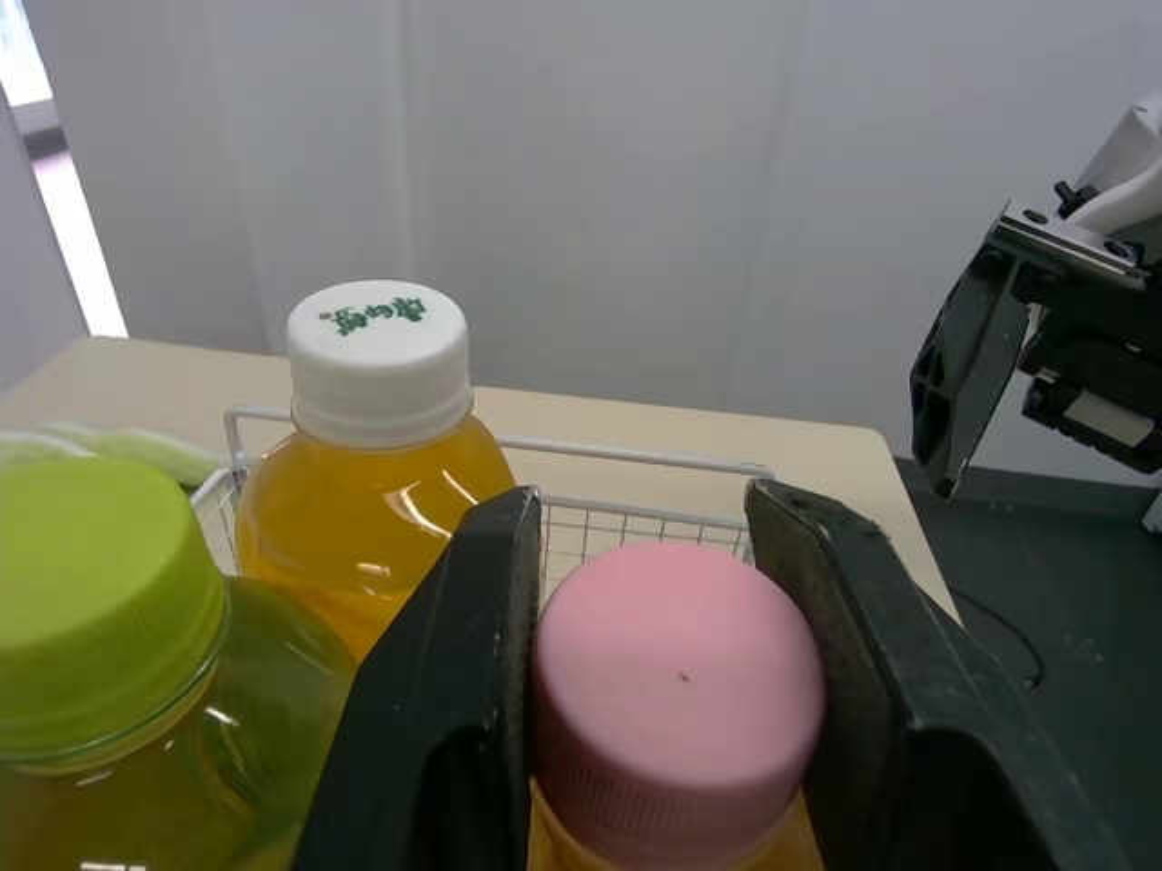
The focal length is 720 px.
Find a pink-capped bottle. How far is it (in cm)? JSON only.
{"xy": [679, 672], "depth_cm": 7.1}
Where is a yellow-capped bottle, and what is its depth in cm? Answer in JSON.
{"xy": [353, 507], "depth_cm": 12.6}
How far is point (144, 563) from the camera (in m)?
0.075
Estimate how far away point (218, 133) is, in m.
0.775
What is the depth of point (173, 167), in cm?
78.7
